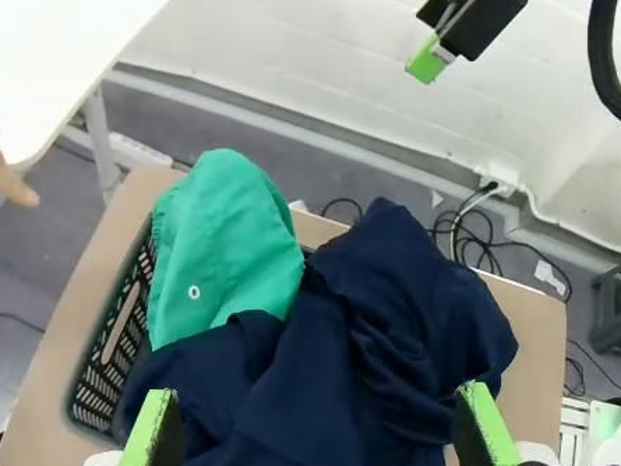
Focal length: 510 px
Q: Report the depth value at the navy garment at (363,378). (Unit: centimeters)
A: 33.1cm or so.
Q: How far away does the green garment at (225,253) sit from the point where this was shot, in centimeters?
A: Maybe 37.5cm.
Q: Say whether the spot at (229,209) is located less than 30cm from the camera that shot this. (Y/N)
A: N
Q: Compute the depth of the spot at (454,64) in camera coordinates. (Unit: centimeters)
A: It's roughly 147.6cm from the lens.
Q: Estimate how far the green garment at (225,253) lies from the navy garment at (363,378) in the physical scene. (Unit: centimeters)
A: roughly 13.7cm
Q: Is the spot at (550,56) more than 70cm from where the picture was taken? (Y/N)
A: Y
